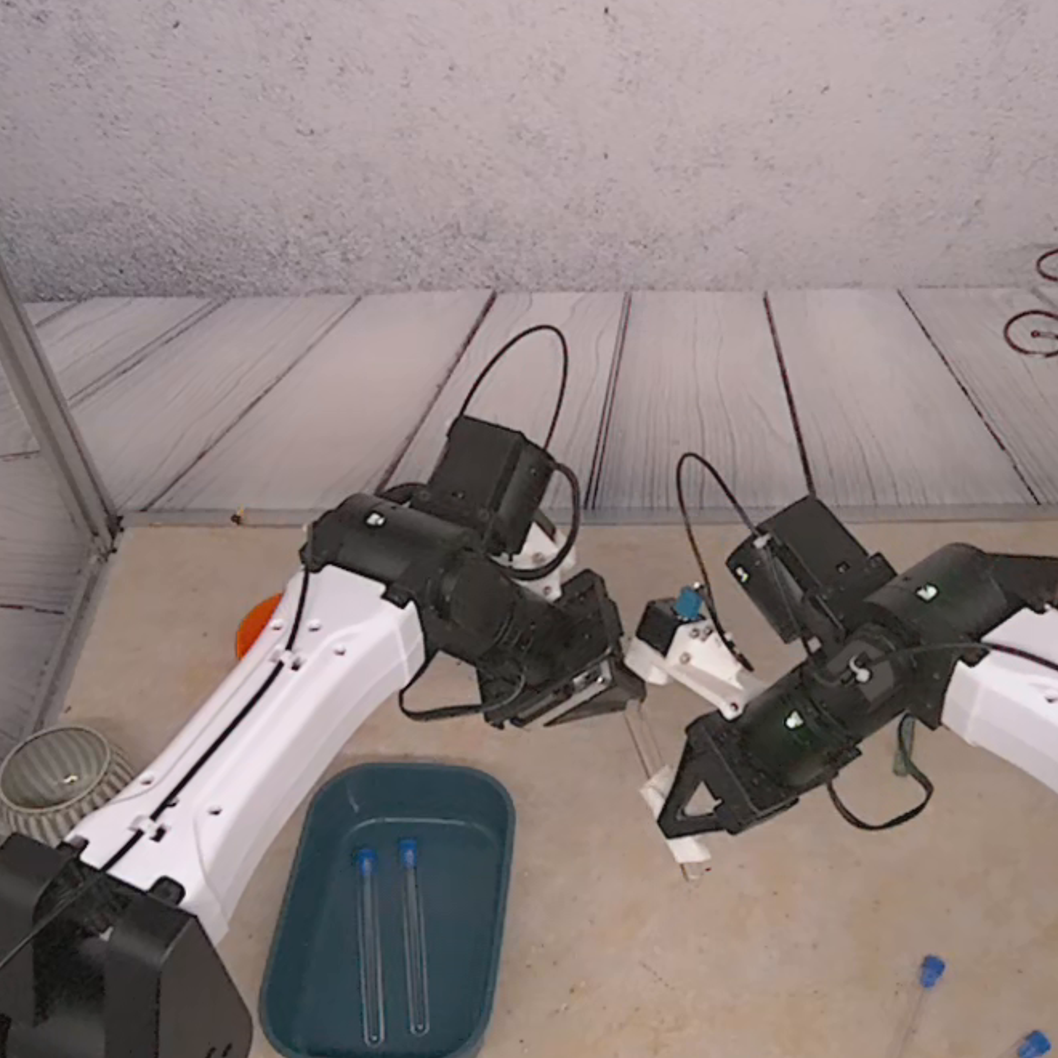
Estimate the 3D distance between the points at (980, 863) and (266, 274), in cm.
78.6
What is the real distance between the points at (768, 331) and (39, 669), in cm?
76.6
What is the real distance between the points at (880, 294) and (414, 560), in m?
0.65
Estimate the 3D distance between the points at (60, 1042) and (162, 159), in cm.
74.1
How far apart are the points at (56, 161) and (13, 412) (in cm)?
25.6
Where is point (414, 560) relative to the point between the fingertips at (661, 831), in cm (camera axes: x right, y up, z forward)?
-12.8, 16.5, -18.1
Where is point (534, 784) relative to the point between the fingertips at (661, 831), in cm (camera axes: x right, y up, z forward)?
-9.6, -1.0, 26.4
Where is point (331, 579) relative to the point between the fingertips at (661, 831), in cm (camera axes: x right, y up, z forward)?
-16.6, 15.6, -19.0
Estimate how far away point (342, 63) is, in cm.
92.6
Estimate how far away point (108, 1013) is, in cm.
46.1
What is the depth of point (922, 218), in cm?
103.0
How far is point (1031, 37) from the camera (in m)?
0.91
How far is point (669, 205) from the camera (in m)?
1.02
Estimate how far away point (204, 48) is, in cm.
92.0
